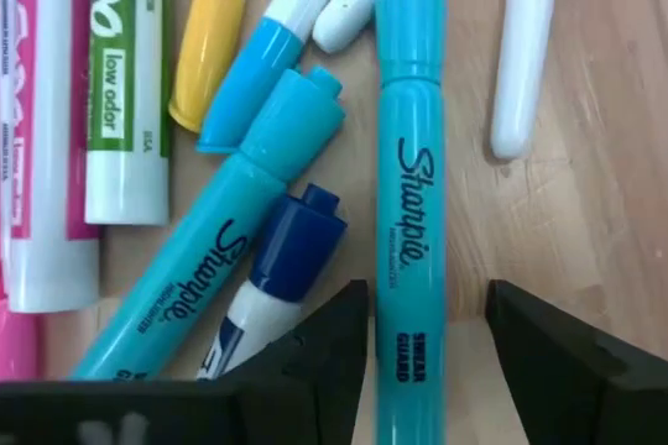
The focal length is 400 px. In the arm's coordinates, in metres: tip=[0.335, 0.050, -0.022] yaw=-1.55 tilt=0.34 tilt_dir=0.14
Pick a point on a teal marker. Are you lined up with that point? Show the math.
Teal marker: pixel (408, 211)
Spot straight below the gripper: (430, 293)
Offset right in the image ≈ -0.007 m
Offset up in the image ≈ 0.021 m
Image right, in the arm's axes = (cos(yaw), sin(yaw)) = (cos(-1.55), sin(-1.55)) = (0.021, -1.000)
Image up, in the arm's axes = (-sin(yaw), cos(yaw)) = (1.000, 0.021)
Move = offset right * image right + offset up * image up = -0.007 * (0.021, -1.000) + 0.021 * (1.000, 0.021) = (0.021, 0.007) m
New position = tip + move = (0.335, 0.050) + (0.021, 0.007) = (0.356, 0.057) m
Length of the move = sqrt(0.021^2 + 0.007^2) = 0.022 m
Lined up (within 0.02 m)? 0.022 >= 0.02, so no
